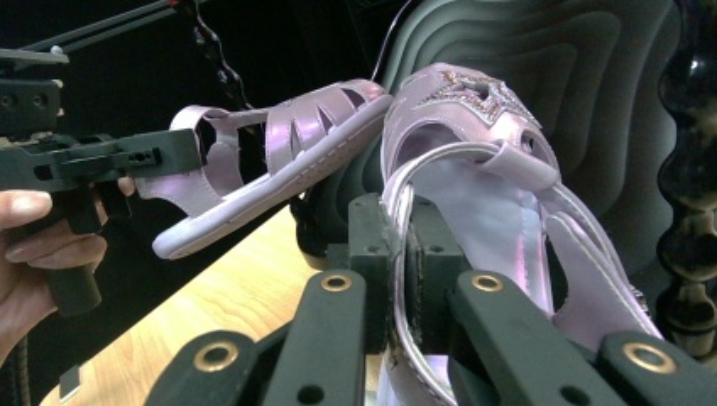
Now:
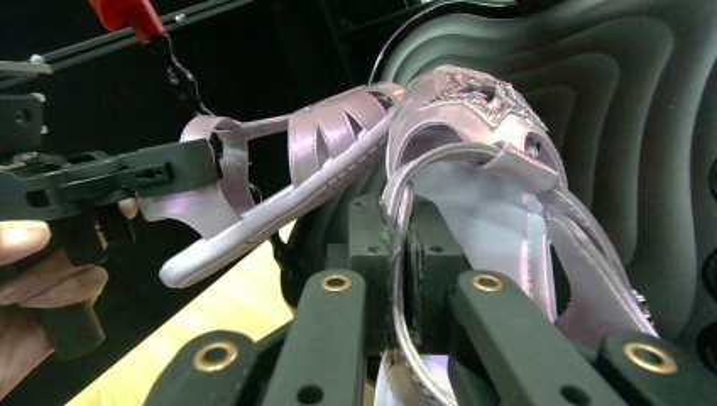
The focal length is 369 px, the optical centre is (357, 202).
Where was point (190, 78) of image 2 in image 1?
[214, 38]
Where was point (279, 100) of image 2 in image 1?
[293, 79]
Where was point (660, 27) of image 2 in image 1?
out of view
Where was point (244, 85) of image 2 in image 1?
[260, 63]
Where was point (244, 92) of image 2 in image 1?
[260, 70]
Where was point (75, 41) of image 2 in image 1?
[98, 18]
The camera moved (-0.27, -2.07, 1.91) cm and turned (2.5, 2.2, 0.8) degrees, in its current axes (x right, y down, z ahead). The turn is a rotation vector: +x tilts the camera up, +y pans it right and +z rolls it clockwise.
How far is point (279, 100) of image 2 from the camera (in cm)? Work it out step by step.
Match in image 1: (293, 79)
Lens distortion: small
Without the rotation = (293, 79) rotated by (-2.5, -2.2, -0.8) degrees = (278, 97)
Shift in y = 97 − 100 = -3 px, too small to triangulate
Depth ≈ 129.5 cm
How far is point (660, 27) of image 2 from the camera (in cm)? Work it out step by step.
Match in image 1: out of view, so can't triangulate
Depth ≈ 20.1 cm
